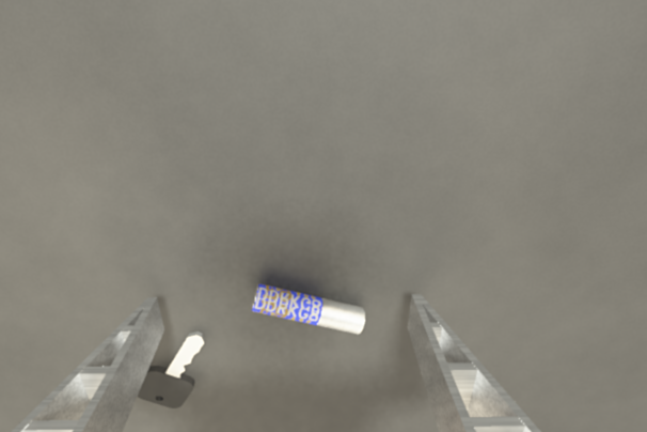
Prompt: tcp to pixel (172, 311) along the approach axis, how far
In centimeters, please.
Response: about 0.8 centimeters

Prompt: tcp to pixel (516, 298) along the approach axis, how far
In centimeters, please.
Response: about 0.9 centimeters

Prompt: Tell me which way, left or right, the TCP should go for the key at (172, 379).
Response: left

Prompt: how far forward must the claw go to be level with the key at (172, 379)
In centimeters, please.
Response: about 0.7 centimeters

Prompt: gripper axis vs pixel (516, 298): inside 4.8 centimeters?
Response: no

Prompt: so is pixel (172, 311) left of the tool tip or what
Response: yes

